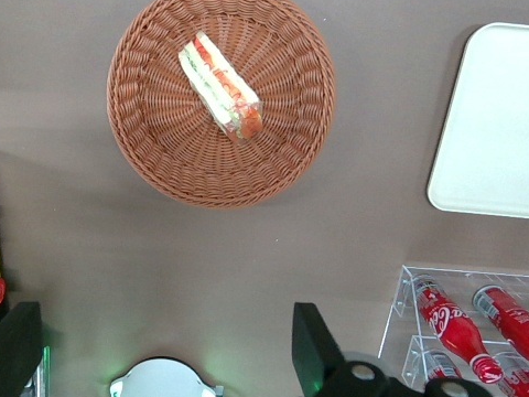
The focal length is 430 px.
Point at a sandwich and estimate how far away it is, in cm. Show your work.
Pixel: (222, 87)
Endpoints: (203, 102), (237, 74)
Size in the image = sqrt((237 - 203)**2 + (102 - 74)**2) = 44 px
Real size ~ 5.1 cm
Depth = focal length * real size / size in the image = 430 * 5.1 / 44 = 49.8 cm
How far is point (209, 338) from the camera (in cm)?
73.3
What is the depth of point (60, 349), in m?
0.754
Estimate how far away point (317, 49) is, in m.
0.526
